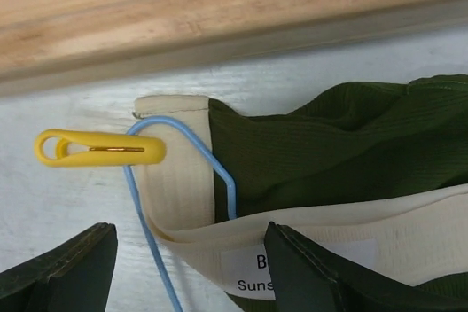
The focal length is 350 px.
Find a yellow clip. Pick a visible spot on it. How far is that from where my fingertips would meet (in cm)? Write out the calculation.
Where the fingertips would meet: pixel (184, 227), depth: about 14.9 cm
Yellow clip: pixel (109, 149), depth: about 15.8 cm
Forward = object depth - fingertip depth = 15.8 - 14.9 = 0.9 cm
Right of the fingertips: about -3.4 cm
Down from the fingertips: about -3.4 cm
Total distance = sqrt(forward^2 + right^2 + down^2) = sqrt(0.9^2 + (-3.4)^2 + (-3.4)^2) = 4.9 cm
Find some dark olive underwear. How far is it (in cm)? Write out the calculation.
Location: (367, 140)
Edge pixels: (341, 84), (355, 201)
Apparent span = sqrt((355 - 341)^2 + (201 - 84)^2) = 118 px
Real span: about 5.1 cm
Depth = focal length * real span / apparent span = 350 * 5.1 / 118 = 15.1 cm
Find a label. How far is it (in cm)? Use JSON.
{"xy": [247, 279], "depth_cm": 15.4}
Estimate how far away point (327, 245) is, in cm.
14.6
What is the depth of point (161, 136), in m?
0.170
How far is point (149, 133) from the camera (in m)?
0.171
